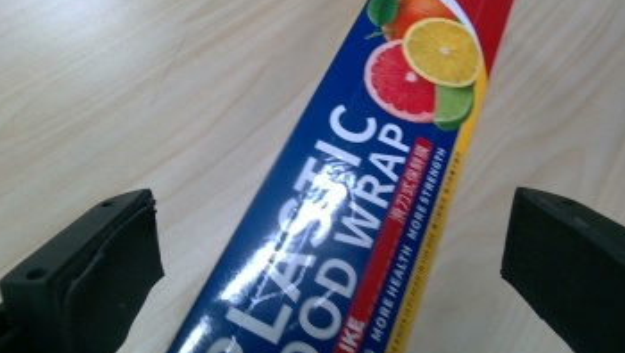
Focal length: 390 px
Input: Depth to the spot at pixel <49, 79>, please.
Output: about 16 centimetres
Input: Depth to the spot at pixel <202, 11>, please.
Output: about 19 centimetres
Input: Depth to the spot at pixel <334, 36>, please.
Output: about 20 centimetres
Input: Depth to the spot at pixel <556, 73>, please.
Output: about 21 centimetres
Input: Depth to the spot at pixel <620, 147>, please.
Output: about 20 centimetres
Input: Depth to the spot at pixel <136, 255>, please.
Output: about 8 centimetres
